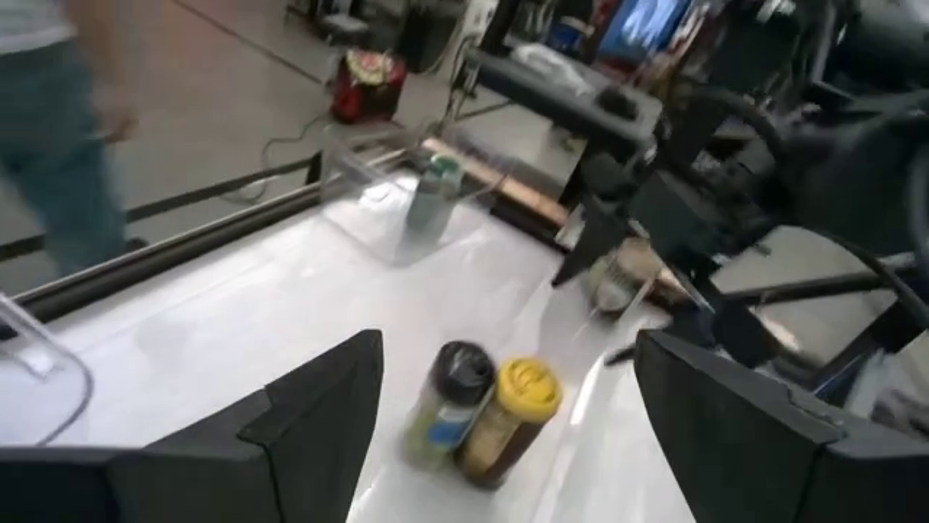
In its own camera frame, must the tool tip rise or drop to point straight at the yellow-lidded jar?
Down

